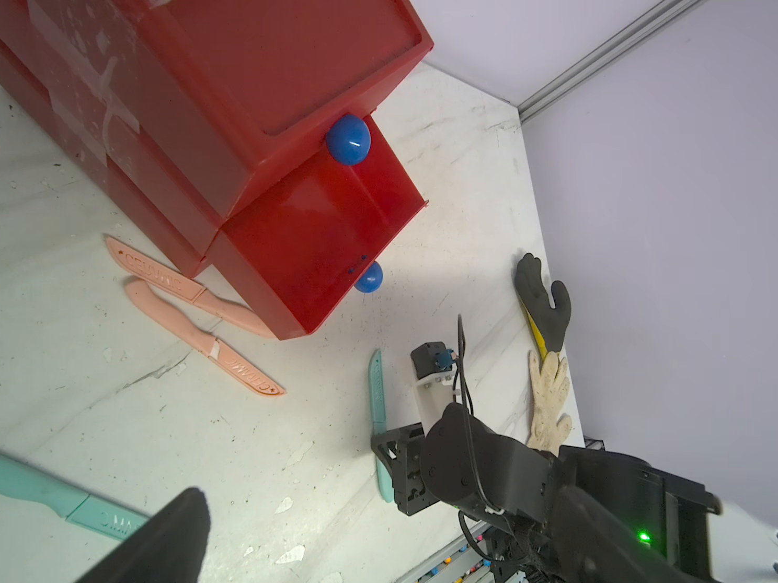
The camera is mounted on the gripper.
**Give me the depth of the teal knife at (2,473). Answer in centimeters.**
The depth is 24.7 centimeters.

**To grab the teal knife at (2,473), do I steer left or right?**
I'm going with left.

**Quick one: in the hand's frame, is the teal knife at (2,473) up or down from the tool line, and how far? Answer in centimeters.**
Go 12.0 centimeters down.

